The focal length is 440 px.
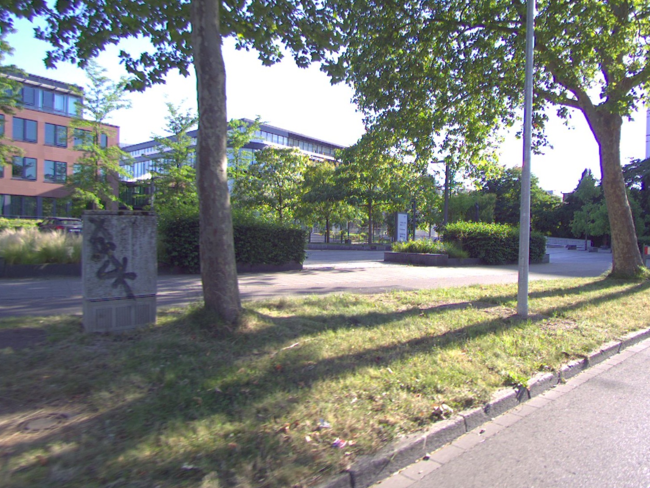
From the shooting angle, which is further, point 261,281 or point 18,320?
point 261,281

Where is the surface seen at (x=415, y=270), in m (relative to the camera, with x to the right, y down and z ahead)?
(2.92, 0.80, 14.14)

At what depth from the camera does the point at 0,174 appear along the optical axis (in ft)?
145

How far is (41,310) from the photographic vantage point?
635 cm

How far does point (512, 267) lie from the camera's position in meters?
16.1

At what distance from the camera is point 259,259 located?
12.9 m

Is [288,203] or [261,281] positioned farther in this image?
[288,203]

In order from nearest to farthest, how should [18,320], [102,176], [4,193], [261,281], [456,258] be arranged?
[18,320] < [261,281] < [456,258] < [102,176] < [4,193]

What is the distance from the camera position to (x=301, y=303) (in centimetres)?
695

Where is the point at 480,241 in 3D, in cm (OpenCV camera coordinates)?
(669, -8, 1882)

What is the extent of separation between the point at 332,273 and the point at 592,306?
6.28 m

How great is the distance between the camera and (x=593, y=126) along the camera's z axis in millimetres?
12810

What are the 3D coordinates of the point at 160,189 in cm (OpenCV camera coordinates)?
(-1228, -397, 3327)

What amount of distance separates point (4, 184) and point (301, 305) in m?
49.1

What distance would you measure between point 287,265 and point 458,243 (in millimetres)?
9091

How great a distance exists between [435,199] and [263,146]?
54.7 feet

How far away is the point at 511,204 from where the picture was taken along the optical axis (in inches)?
2866

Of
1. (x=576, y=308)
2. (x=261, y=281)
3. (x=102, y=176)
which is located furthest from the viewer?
(x=102, y=176)

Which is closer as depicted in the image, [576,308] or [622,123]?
[576,308]

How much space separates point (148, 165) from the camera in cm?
3330

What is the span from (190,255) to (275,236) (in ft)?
8.60

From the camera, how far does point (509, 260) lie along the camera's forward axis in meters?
19.6

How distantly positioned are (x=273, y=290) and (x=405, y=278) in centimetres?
423
